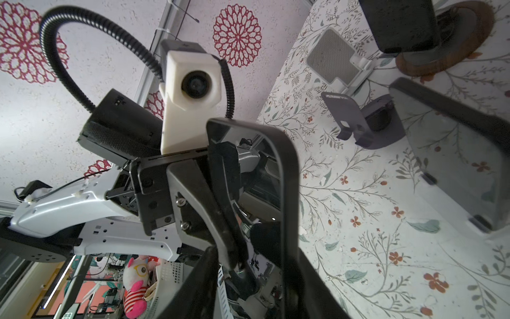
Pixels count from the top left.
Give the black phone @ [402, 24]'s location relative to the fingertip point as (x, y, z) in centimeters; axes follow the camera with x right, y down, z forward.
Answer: (17.9, -19.5, 11.8)
